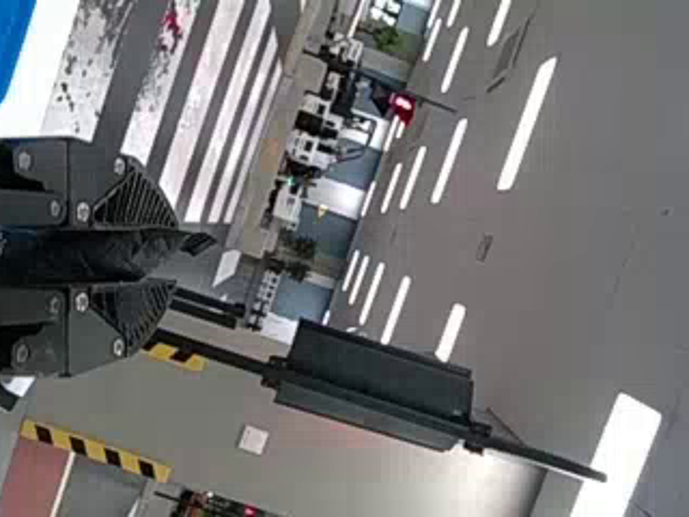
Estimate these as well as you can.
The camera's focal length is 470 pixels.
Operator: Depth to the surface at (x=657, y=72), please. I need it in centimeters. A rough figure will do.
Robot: Measured from the camera, the surface at (x=657, y=72) is 279 cm away.
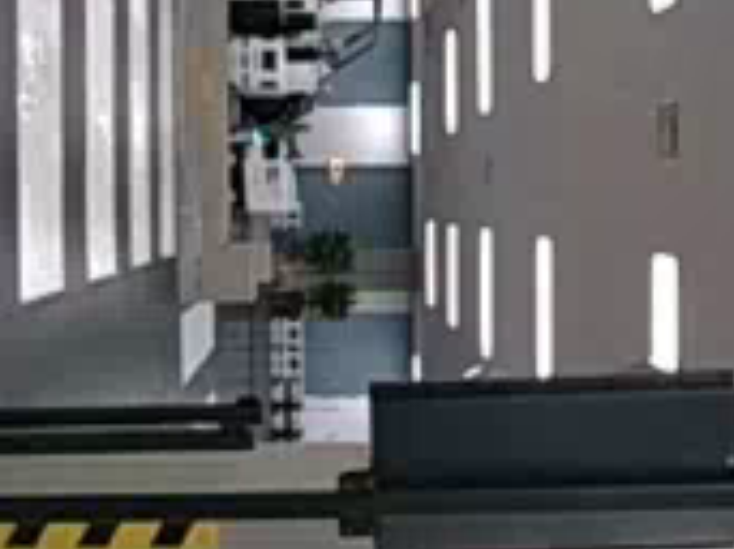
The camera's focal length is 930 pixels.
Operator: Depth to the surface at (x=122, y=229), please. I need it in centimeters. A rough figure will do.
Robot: Measured from the camera, the surface at (x=122, y=229) is 477 cm away.
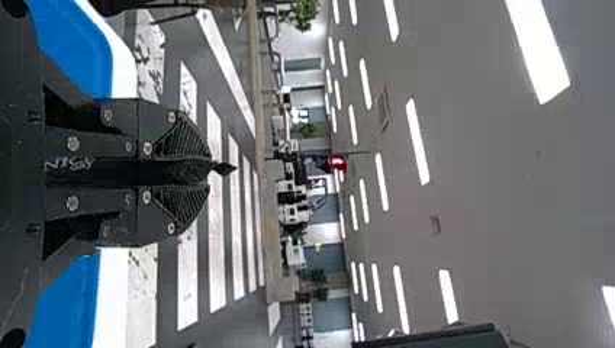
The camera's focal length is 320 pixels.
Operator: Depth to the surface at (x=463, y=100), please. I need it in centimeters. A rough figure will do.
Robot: Measured from the camera, the surface at (x=463, y=100) is 320 cm away.
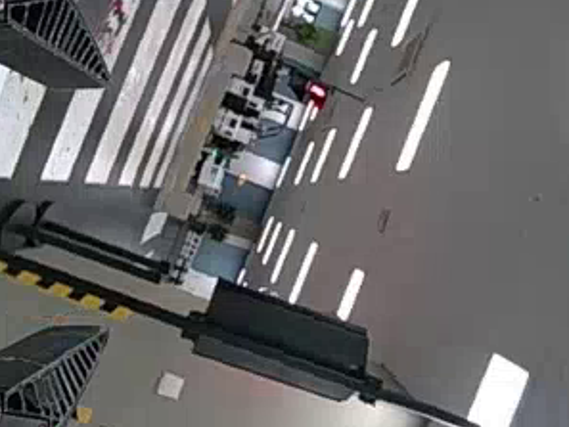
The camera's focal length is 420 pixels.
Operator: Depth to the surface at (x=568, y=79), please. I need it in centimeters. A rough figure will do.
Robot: Measured from the camera, the surface at (x=568, y=79) is 259 cm away.
